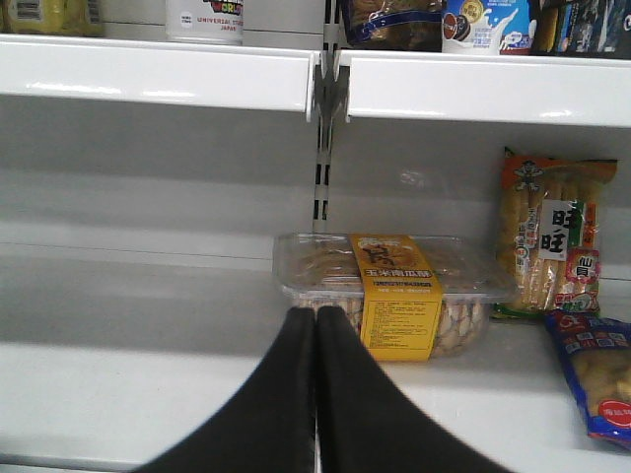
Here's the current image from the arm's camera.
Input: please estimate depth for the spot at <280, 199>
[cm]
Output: 64.8cm, roughly.
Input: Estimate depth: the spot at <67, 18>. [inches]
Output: Looks like 18.9in.
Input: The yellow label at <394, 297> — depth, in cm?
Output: It's 44.6cm away.
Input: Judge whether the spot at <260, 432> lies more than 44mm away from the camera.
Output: Yes
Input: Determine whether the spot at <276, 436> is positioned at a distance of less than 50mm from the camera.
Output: No
